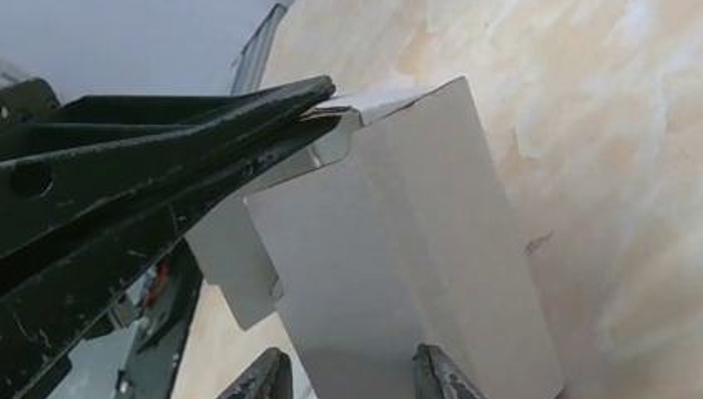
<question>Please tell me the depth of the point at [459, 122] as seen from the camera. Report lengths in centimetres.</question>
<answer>Estimated at 16.3 centimetres.</answer>
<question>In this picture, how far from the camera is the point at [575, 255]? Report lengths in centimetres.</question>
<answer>19.3 centimetres, roughly.</answer>
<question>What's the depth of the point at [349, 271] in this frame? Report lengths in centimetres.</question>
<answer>Somewhere near 14.7 centimetres.</answer>
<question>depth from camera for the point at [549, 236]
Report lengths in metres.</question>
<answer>Somewhere near 0.206 metres.</answer>
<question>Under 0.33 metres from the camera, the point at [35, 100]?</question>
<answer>yes</answer>
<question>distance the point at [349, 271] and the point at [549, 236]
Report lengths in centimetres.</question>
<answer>It comes to 8.3 centimetres.</answer>
